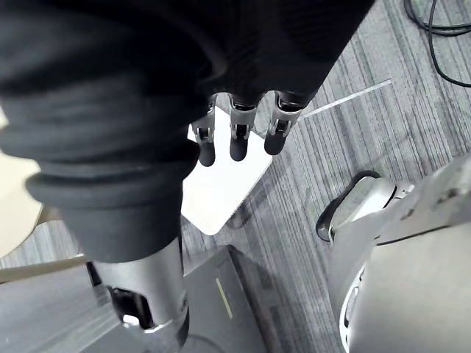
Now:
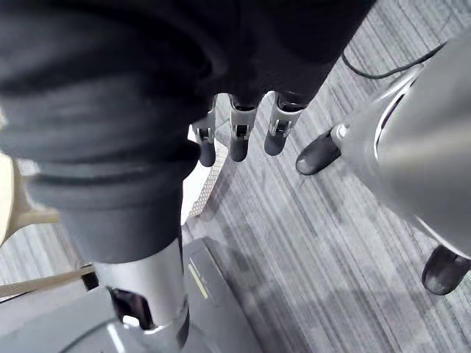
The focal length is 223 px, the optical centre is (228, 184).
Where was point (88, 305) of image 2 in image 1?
hidden
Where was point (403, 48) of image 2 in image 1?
out of view
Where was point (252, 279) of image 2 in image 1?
[273, 297]
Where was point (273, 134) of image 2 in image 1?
on the gripper
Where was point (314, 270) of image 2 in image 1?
hidden
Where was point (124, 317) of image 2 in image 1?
on the gripper
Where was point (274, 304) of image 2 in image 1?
[294, 329]
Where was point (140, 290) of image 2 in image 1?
on the gripper
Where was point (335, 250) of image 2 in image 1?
hidden
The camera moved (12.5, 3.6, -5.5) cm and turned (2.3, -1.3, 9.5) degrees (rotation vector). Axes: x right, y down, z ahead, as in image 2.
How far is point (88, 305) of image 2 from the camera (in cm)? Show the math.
Same point in image 1: hidden, so can't triangulate
Depth ≈ 33.3 cm
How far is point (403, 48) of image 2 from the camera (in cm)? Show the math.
Same point in image 1: out of view, so can't triangulate
Depth ≈ 51.5 cm
